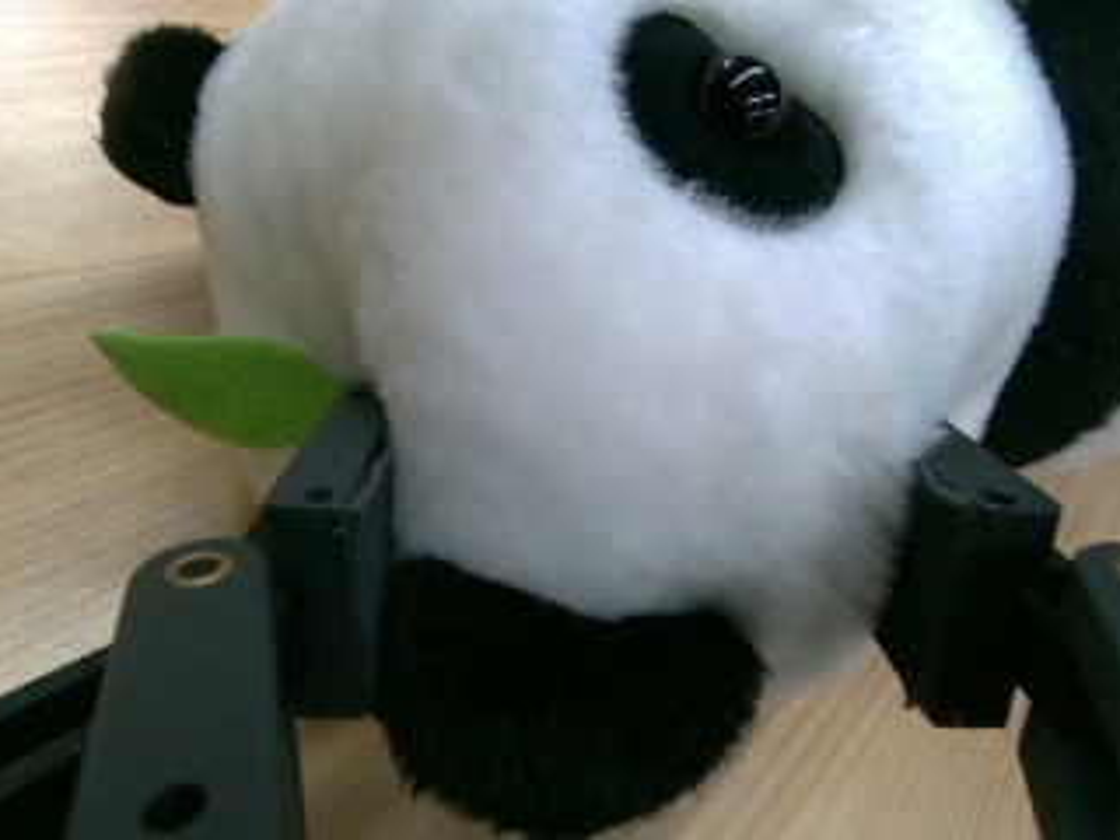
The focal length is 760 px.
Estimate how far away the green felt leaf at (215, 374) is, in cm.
10.1
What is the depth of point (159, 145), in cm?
12.4
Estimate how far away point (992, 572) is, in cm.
7.2
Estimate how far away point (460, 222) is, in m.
0.086
